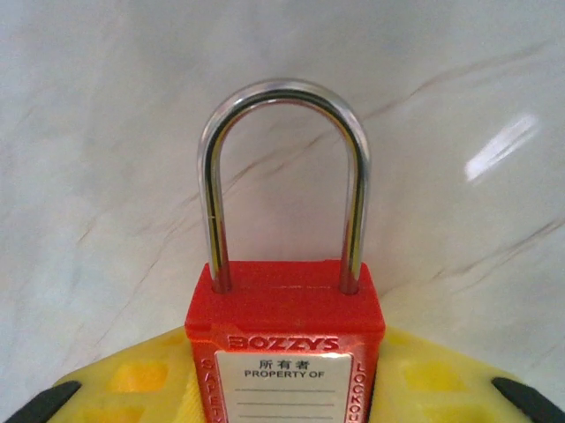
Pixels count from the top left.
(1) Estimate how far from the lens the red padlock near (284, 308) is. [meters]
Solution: 0.073 m from the camera.
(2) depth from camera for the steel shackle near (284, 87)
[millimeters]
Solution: Around 62 mm.
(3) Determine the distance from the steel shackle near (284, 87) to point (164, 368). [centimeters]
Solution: 6.0 cm or so.
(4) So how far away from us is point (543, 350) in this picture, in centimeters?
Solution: Close to 8.9 cm.
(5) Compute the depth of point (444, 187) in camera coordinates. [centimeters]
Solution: That's 7.3 cm.
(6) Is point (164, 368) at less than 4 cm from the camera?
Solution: no
